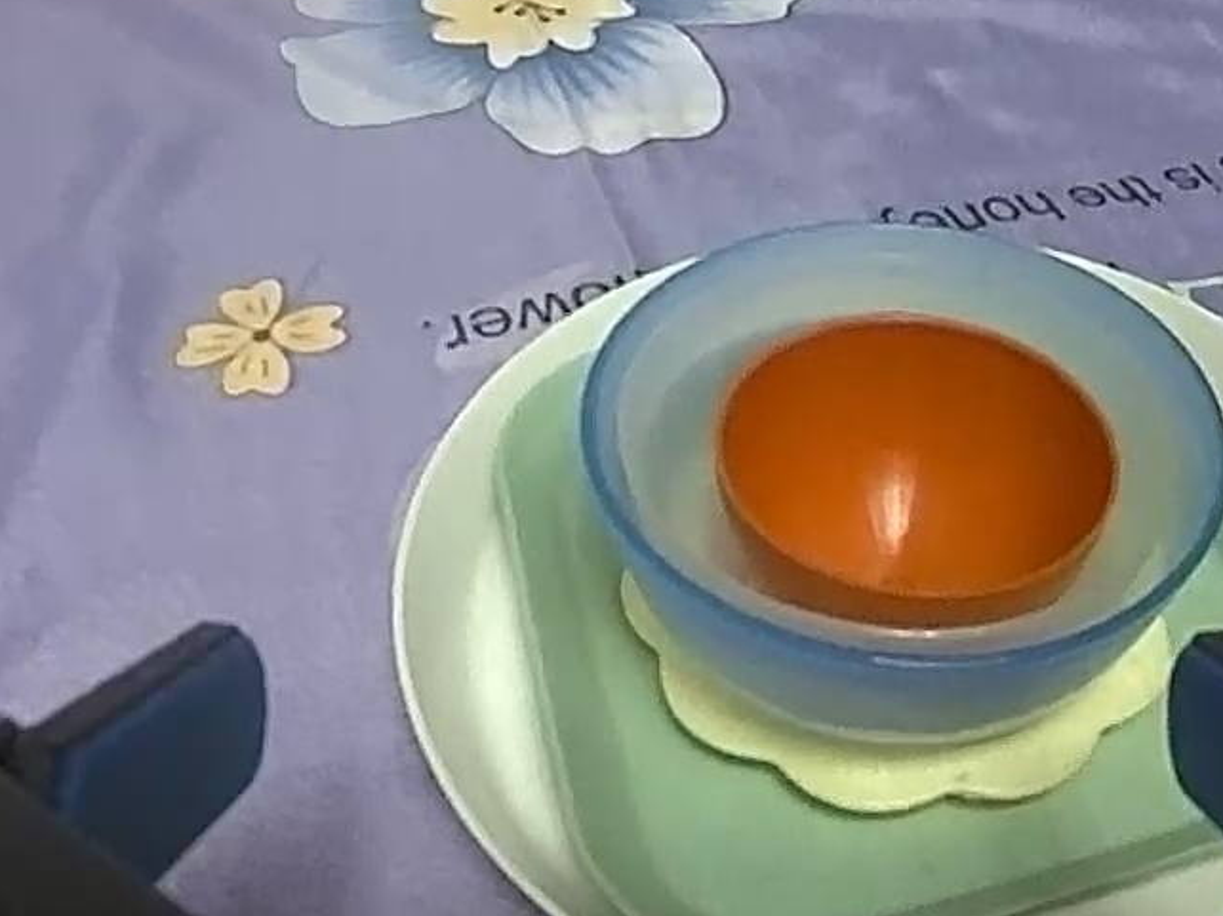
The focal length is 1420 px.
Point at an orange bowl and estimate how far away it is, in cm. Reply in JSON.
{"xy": [917, 475], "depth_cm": 24.3}
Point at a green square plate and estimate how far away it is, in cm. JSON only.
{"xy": [888, 884], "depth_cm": 20.6}
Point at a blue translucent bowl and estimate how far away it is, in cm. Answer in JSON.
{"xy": [679, 579], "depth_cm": 20.0}
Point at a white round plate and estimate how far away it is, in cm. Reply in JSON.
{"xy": [444, 598], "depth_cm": 24.4}
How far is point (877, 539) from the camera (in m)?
0.24
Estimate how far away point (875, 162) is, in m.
0.38
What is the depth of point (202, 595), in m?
0.26
